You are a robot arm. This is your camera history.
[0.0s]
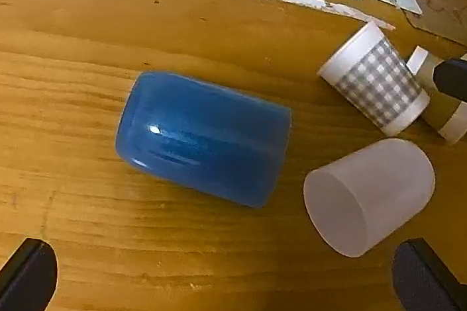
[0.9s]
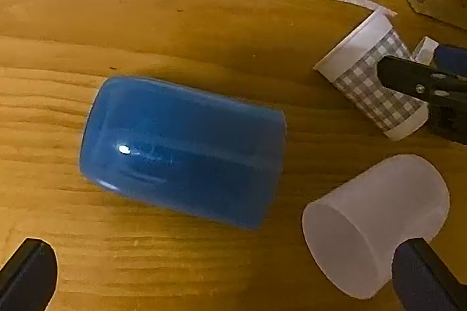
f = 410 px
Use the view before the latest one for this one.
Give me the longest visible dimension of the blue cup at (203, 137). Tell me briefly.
I'd guess 104 mm.
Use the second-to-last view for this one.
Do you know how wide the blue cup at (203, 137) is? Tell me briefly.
Best guess: 67 mm.
